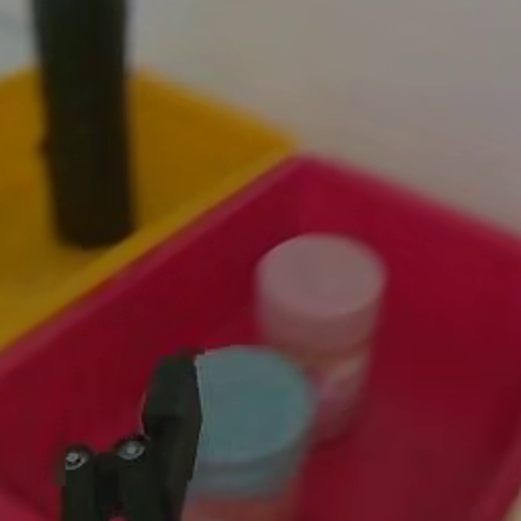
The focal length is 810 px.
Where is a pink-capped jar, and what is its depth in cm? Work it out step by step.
Pixel: (321, 284)
Opposite edges: (321, 234), (321, 437)
Size in the image = 437 - 234 = 203 px
Actual size: about 8.8 cm
Depth = focal length * actual size / size in the image = 810 * 8.8 / 203 = 35.1 cm
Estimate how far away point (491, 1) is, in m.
0.454
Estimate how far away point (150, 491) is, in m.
0.139
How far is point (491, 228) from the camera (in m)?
0.391
